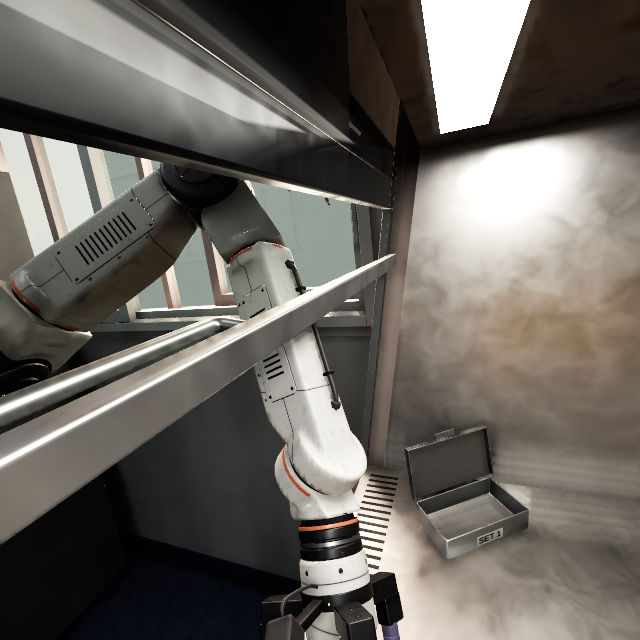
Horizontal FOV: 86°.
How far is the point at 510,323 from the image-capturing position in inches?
23.63

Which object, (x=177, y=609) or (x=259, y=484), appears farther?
(x=177, y=609)

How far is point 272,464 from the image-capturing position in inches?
46.75

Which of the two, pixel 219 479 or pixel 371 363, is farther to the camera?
pixel 219 479

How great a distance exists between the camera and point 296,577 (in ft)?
4.227

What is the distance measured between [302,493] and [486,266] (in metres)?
0.474

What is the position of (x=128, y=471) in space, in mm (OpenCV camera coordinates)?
(-837, 662, 1495)

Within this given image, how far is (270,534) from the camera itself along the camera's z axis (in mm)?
1279

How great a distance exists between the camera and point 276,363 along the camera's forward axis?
0.387m

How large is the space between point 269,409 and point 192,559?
152.2cm

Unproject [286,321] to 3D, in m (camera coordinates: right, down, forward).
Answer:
(-0.021, 0.001, 0.211)

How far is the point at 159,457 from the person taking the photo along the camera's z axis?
1396mm

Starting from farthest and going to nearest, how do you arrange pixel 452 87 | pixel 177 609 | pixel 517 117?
pixel 177 609 > pixel 517 117 > pixel 452 87

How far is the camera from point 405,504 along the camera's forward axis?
0.654 m

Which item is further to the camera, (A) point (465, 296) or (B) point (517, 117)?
(A) point (465, 296)

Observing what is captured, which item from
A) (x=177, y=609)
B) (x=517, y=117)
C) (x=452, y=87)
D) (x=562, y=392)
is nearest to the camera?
(x=452, y=87)

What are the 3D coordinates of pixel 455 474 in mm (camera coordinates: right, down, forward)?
(251, 286, 633)

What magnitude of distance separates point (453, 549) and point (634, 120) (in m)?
0.680

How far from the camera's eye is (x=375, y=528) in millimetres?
609

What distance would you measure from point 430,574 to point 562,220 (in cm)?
58.2

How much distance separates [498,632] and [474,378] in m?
0.362

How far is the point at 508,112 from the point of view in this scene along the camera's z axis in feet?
1.440

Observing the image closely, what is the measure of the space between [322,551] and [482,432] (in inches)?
17.48
